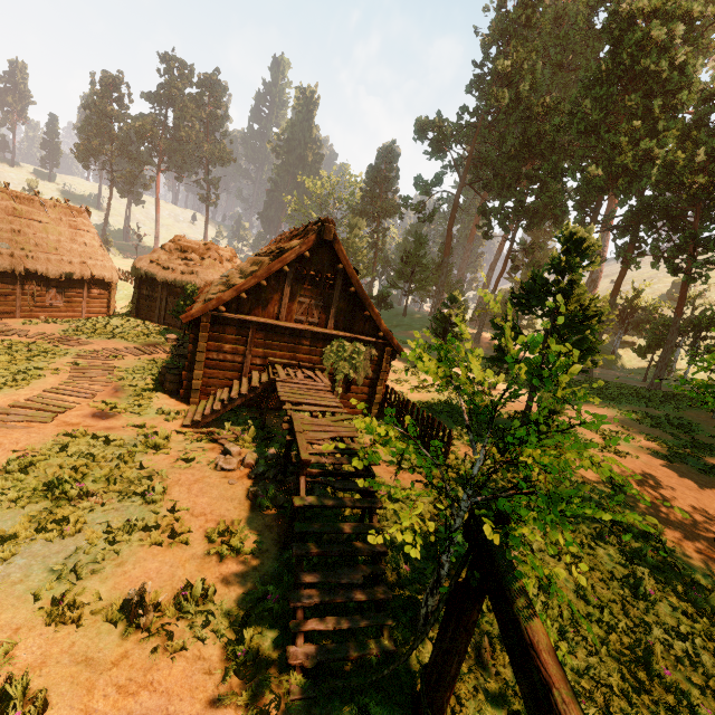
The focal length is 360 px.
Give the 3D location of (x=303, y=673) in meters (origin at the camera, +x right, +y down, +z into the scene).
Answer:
(-0.80, 4.64, 5.25)

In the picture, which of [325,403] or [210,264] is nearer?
[325,403]

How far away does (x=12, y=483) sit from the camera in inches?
298

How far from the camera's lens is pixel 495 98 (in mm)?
34812

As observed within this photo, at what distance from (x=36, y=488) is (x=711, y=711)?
13016mm

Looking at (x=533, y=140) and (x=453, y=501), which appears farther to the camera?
(x=533, y=140)

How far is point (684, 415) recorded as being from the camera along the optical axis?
2302cm

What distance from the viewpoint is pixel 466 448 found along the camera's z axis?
14.0m

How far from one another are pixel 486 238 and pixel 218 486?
117 feet

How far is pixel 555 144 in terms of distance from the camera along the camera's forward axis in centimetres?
3228

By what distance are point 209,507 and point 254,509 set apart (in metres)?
0.98

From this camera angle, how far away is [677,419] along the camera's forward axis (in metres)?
22.3

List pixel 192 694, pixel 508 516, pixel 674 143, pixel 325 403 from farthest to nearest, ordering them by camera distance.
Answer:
1. pixel 674 143
2. pixel 325 403
3. pixel 192 694
4. pixel 508 516

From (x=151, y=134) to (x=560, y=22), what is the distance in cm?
6429

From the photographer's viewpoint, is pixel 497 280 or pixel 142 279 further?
pixel 497 280

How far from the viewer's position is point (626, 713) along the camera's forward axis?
5.50m

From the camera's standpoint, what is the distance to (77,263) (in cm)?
2538

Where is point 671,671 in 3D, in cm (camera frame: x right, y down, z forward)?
(577, 577, 656)

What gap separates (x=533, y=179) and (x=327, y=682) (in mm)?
39490

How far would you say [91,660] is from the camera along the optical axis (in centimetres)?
498

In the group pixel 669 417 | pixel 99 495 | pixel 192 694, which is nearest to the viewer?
pixel 192 694

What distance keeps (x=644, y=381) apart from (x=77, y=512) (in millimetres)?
41378

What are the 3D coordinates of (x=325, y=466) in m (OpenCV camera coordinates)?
(-0.92, 3.15, 10.33)
